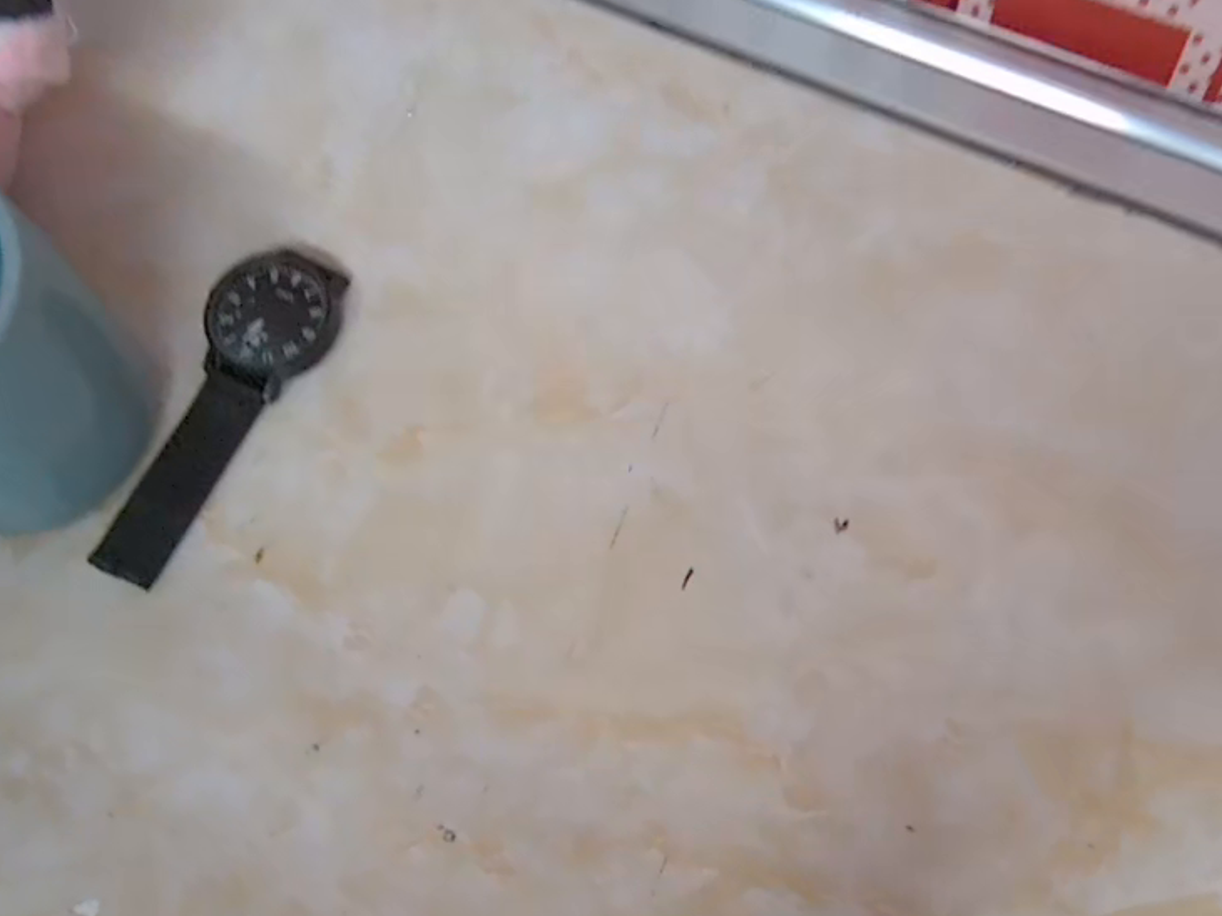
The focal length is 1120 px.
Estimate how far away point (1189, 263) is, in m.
0.352
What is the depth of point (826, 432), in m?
0.340
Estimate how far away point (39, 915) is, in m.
0.306
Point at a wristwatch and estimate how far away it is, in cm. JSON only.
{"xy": [276, 300], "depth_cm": 35.3}
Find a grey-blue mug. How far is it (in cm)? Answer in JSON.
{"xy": [9, 383], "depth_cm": 28.9}
